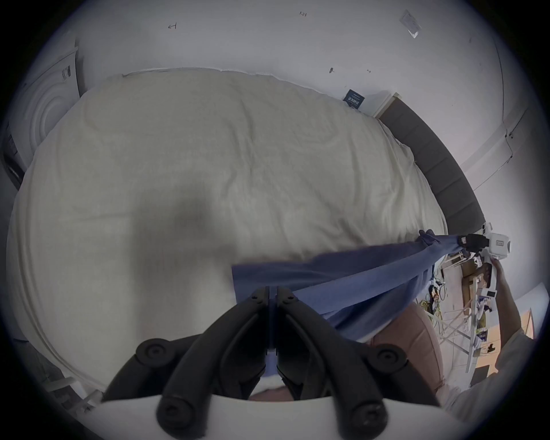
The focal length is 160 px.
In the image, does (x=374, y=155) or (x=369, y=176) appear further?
(x=374, y=155)

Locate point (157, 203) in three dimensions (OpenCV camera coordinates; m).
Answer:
(-0.178, -0.026, 0.203)

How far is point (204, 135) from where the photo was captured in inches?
11.42

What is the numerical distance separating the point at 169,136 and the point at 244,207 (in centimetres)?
22.9

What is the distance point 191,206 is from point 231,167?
105mm

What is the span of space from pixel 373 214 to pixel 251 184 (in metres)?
0.316

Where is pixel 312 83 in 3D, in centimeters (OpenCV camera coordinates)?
(24.4, -90.6, 80.3)

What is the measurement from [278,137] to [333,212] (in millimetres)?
223

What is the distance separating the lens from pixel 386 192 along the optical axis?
0.455 meters

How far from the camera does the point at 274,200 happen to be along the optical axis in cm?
27.7

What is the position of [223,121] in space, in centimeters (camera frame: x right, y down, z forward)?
(-12.4, -23.9, 33.0)

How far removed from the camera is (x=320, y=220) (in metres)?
0.296

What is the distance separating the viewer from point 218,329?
0.060m

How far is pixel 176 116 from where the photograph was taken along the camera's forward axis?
0.290 meters

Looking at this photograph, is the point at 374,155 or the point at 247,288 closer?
the point at 247,288

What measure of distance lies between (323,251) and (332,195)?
0.136 m

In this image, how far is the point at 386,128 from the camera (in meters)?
0.896

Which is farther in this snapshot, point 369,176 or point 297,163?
point 369,176

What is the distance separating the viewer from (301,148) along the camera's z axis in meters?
0.375

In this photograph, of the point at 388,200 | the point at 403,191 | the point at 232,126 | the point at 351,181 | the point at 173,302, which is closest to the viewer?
the point at 173,302

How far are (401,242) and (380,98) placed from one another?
51.49 inches

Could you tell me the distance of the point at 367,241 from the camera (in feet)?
1.053

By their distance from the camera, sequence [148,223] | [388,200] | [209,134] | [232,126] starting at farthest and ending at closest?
[388,200] → [232,126] → [209,134] → [148,223]
